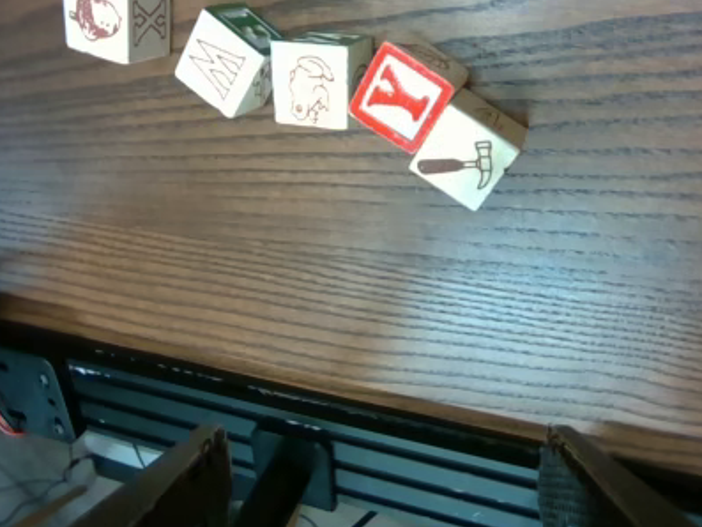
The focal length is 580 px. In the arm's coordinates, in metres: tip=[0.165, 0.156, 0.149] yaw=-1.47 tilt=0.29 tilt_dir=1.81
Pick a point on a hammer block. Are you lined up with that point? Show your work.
Hammer block: at (467, 152)
Going straight down, the gripper lands at: (485, 185)
Gap right in the image ≈ -0.008 m
Gap up in the image ≈ 0.012 m
Image right, in the arm's axes = (cos(yaw), sin(yaw)) = (cos(-1.47), sin(-1.47)) = (0.101, -0.995)
Image up, in the arm's axes = (-sin(yaw), cos(yaw)) = (0.995, 0.101)
Move = gap right × image right + gap up × image up = -0.008 × (0.101, -0.995) + 0.012 × (0.995, 0.101) = (0.011, 0.009) m
New position = tip + move = (0.165, 0.156) + (0.011, 0.009) = (0.176, 0.165) m
Length of the move = √(0.011² + 0.009²) = 0.014 m
Lined up (within 0.02 m)? 0.014 < 0.02, so yes
